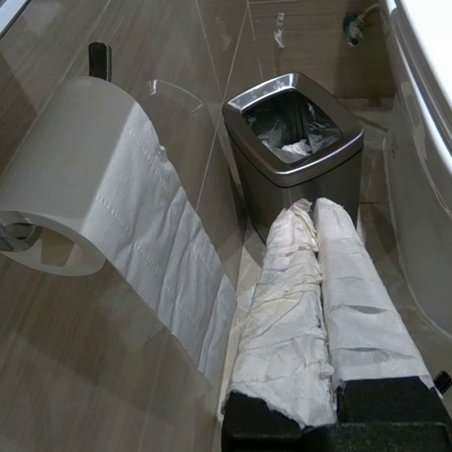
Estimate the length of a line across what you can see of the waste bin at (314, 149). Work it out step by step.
True size ≈ 22.7 cm
Edge pixels: (238, 170), (362, 137)
Apparent size = √((362 - 238)² + (170 - 137)²) = 128 px
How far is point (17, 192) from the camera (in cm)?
20.8
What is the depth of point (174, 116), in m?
0.554
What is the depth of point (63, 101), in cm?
23.9
